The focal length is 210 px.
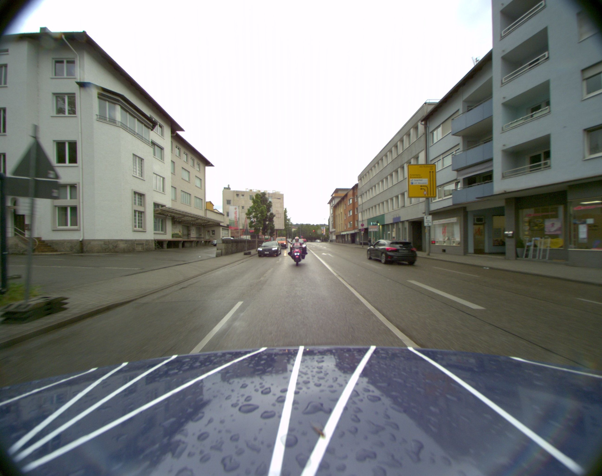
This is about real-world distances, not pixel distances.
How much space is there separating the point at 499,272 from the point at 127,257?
2353 centimetres

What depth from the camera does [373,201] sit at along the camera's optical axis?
36.1m

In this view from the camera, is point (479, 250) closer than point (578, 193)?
No

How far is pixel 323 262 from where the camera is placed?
45.7ft

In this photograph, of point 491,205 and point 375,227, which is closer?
point 491,205

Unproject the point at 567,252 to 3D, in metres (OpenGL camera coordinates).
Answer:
(13.92, -0.63, -11.11)

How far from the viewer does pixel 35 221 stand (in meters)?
3.96

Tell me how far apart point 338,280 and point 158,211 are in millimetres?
25369

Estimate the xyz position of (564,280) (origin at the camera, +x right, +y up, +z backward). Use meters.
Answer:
(9.96, -1.51, -8.01)

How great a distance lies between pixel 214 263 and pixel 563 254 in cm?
2021

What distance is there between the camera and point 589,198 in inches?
374

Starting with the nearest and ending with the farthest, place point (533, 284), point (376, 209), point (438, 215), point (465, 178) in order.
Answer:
1. point (533, 284)
2. point (465, 178)
3. point (438, 215)
4. point (376, 209)

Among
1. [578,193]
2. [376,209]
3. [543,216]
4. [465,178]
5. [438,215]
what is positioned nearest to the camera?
[578,193]

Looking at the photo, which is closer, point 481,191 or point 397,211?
point 481,191

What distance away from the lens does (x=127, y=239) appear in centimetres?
1998

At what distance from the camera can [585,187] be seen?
961cm

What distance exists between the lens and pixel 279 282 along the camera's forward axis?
8127mm

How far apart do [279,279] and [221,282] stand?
7.73 ft

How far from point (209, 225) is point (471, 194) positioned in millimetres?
42657

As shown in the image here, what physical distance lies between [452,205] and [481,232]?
3371 millimetres

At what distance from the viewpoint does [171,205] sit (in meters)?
30.1

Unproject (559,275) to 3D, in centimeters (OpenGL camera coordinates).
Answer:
(1088, -146, -893)

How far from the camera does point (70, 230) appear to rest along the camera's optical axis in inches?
705
